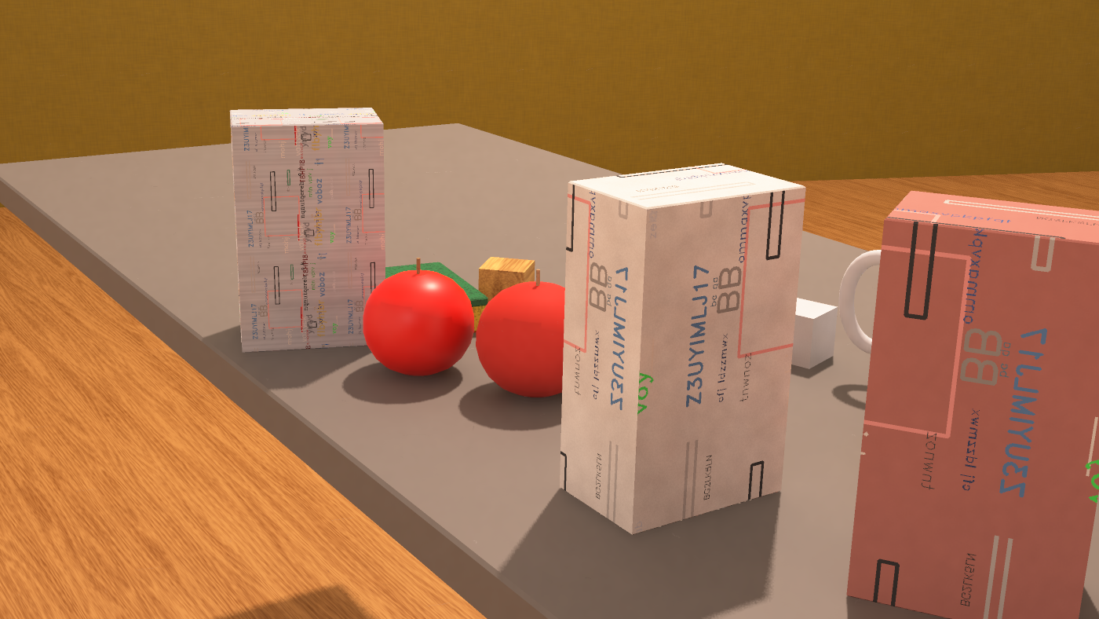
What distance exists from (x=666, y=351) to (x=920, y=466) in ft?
0.44

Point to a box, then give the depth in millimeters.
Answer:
(307, 225), 907 millimeters

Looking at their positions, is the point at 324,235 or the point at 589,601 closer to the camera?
the point at 589,601

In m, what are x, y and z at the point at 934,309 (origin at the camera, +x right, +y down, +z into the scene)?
(0.163, 0.000, 0.574)

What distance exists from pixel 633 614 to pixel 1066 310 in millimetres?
226

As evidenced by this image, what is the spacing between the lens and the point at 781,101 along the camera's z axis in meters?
4.62

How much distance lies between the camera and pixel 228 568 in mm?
2018

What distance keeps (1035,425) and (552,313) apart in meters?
0.33

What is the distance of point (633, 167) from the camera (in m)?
4.56

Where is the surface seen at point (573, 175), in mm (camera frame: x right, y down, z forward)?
(26, -147, 1497)

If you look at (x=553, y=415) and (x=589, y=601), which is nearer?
(x=589, y=601)

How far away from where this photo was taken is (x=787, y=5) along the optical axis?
452.5 centimetres

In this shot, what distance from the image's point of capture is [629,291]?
650 millimetres

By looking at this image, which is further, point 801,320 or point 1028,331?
point 801,320

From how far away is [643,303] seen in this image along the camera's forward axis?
64.3 centimetres

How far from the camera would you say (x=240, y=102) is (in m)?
4.18

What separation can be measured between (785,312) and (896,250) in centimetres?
12.9

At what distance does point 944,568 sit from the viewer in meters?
0.60
